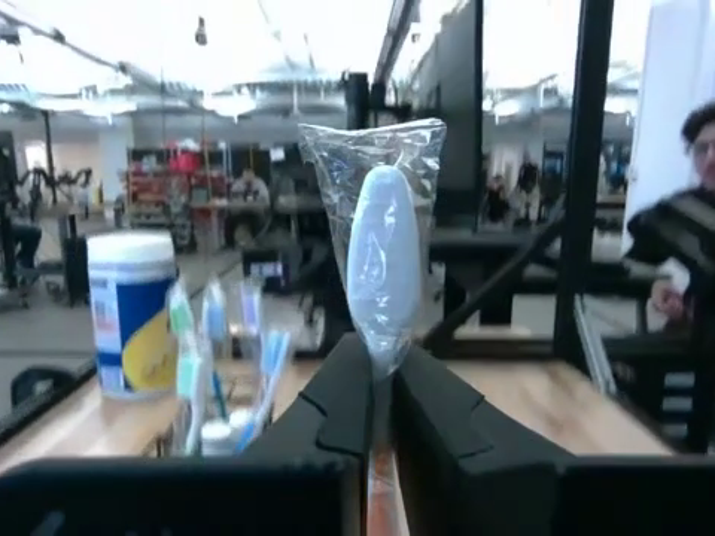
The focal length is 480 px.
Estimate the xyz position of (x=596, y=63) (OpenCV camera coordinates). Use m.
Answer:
(0.301, -0.259, 0.624)

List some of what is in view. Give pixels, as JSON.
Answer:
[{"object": "plastic-wrapped toothbrush", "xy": [383, 276]}]

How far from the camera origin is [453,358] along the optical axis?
2.005 feet

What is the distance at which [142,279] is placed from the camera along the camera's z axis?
509mm

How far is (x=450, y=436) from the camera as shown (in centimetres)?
6.4

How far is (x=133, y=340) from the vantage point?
20.14 inches

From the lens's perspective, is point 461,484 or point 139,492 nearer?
point 139,492

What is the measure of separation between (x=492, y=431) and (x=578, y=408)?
0.483 meters

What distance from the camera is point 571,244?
0.681 metres

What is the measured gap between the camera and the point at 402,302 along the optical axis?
0.297 ft

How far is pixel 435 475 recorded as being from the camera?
0.221 ft

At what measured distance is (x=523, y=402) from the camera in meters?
0.500

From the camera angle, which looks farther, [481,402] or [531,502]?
[481,402]

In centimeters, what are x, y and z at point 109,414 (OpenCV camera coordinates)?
(-25.6, 15.1, 48.0)

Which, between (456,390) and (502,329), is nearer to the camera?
(456,390)

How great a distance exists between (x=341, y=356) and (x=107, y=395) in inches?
20.55

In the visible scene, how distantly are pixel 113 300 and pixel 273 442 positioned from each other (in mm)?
510

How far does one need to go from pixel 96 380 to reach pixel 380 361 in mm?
572
